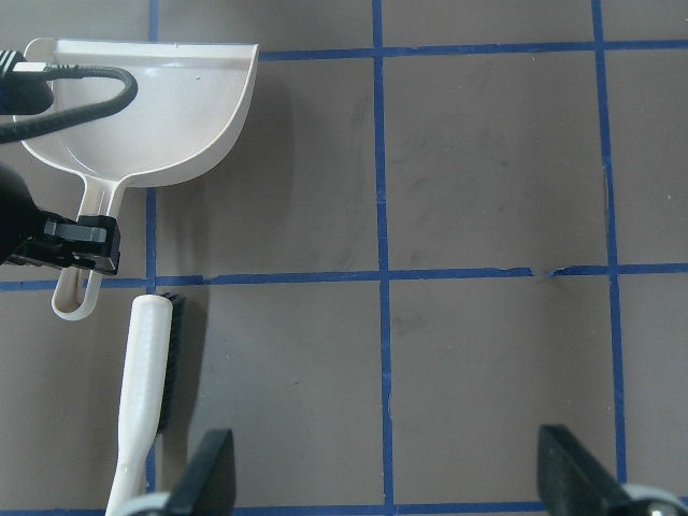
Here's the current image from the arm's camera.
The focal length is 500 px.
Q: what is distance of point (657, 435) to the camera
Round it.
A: 50 cm
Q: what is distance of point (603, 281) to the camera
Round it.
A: 51 cm
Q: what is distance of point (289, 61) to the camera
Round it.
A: 53 cm
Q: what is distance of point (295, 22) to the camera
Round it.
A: 53 cm
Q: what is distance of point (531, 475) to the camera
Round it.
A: 50 cm
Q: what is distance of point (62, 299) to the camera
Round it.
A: 41 cm
